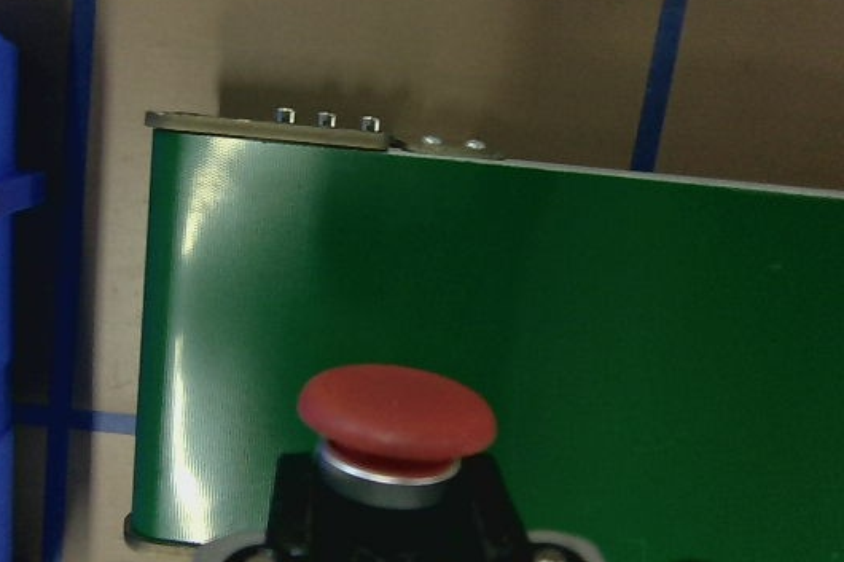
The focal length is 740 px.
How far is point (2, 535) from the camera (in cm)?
33.4
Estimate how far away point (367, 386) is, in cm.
16.0
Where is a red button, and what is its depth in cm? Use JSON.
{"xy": [395, 421], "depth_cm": 14.6}
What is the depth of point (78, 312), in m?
0.326
